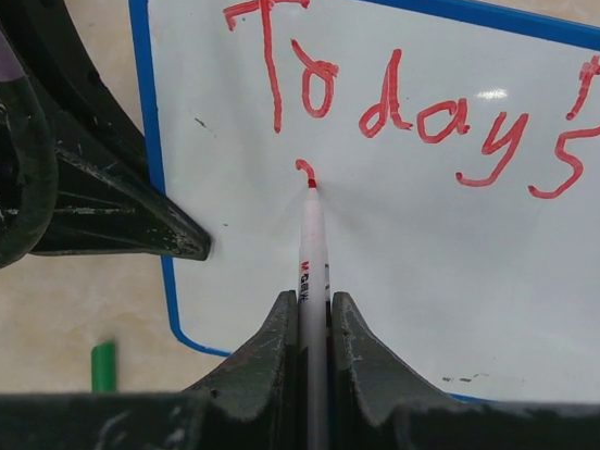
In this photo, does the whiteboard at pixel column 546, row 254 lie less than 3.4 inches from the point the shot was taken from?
No
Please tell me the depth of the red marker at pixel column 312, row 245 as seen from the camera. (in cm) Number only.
16
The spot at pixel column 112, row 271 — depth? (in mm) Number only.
309
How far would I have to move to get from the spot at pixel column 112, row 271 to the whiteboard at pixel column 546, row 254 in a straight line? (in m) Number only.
0.25
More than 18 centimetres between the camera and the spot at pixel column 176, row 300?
Yes
